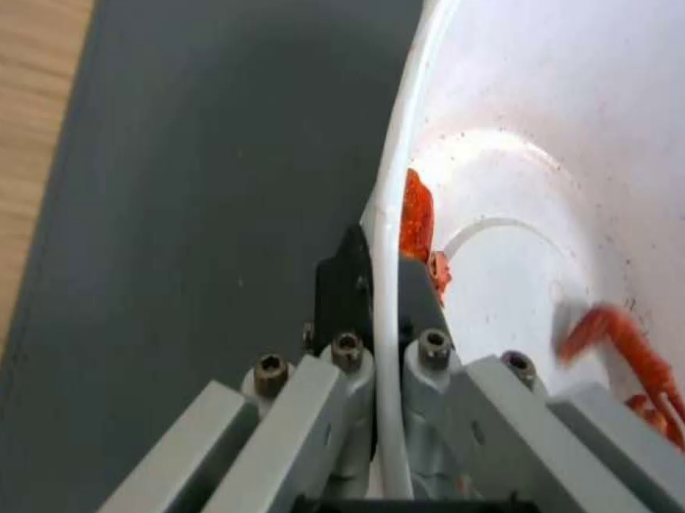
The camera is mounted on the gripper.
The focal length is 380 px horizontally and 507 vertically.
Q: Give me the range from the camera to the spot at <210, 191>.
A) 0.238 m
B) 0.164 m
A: B)
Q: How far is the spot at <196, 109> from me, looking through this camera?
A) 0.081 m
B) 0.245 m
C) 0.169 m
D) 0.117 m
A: C)
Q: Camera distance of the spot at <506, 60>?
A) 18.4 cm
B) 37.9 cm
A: A)
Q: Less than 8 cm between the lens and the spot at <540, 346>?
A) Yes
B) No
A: B)
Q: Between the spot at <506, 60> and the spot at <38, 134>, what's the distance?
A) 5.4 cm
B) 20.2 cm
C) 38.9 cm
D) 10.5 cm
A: B)
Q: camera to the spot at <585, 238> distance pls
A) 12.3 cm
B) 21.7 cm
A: B)
